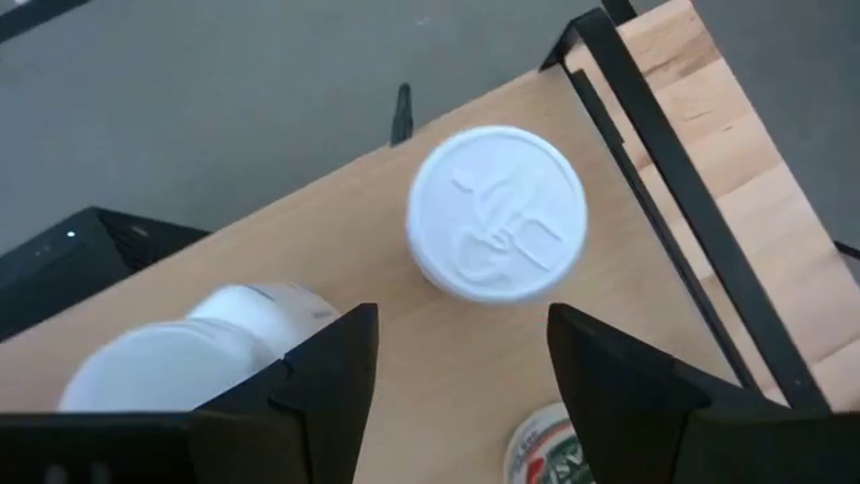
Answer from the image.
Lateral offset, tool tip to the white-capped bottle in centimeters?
right by 0.5 centimeters

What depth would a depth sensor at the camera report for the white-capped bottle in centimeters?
9.7 centimeters

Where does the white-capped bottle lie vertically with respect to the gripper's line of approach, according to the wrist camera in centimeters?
up by 2.5 centimeters

